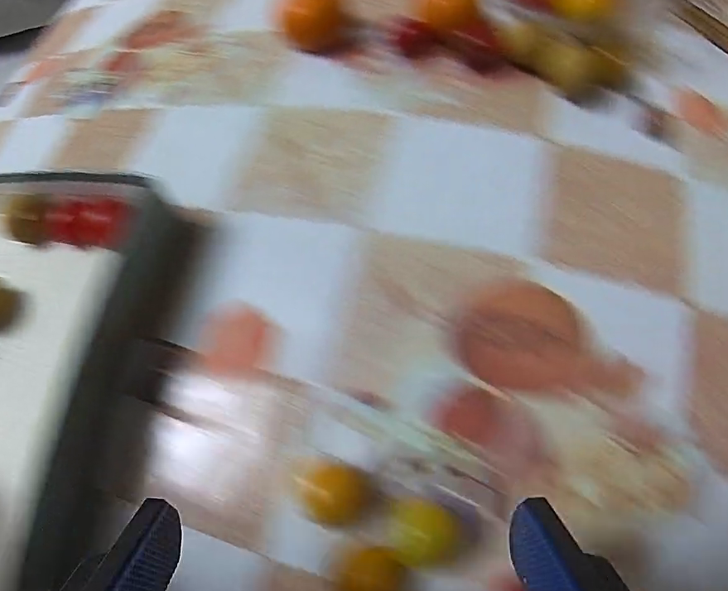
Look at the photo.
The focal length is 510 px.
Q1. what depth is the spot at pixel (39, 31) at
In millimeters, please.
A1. 1393 millimeters.

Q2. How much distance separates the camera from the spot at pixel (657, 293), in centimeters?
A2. 17.3 centimeters.

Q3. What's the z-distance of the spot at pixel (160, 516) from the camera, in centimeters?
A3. 9.6 centimeters.

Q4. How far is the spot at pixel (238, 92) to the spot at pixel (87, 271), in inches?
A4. 4.7 inches.

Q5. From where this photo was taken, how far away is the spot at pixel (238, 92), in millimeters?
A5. 246 millimeters.

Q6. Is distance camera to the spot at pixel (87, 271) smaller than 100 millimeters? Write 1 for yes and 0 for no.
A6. 0

